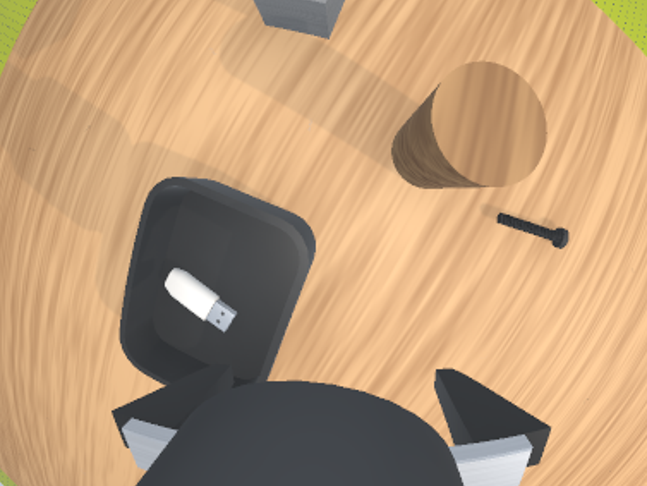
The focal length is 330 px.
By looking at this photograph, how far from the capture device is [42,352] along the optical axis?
7.47 inches

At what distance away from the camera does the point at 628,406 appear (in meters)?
0.165

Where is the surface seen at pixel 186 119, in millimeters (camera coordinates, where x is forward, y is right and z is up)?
(155, -74, 63)

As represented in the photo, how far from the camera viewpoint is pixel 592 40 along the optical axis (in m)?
0.128

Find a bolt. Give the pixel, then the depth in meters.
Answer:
(555, 236), 0.143 meters

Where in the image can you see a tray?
(222, 265)

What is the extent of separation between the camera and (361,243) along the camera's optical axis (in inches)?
6.24

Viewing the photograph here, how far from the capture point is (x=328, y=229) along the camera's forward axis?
0.159m

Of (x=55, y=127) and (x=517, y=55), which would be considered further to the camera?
(x=55, y=127)

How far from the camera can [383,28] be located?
14.1 cm

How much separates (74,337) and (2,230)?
0.361ft

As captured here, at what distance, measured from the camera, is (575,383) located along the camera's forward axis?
164 millimetres

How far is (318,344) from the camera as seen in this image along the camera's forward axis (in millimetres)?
168

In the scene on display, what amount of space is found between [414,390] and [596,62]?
232 millimetres

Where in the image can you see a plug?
(199,299)

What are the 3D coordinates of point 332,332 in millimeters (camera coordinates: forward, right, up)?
(167, 4, -46)

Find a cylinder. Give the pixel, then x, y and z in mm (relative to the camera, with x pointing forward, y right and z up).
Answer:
(472, 131), at (76, 39, 29)

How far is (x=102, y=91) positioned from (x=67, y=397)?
232 millimetres

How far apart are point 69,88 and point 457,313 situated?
277 millimetres
